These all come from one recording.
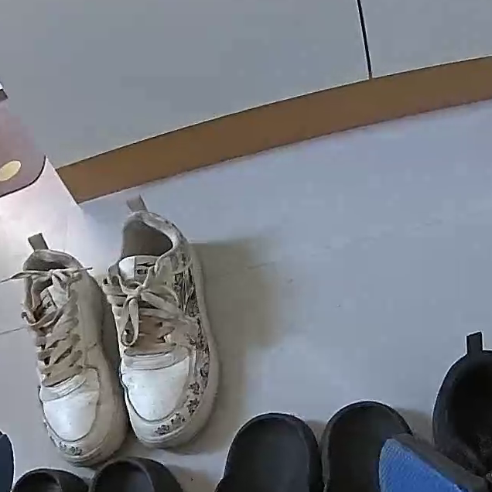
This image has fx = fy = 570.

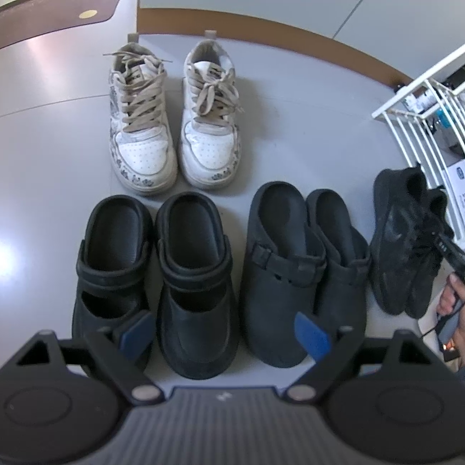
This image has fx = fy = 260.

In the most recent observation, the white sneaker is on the left.
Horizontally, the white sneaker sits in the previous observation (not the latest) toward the left.
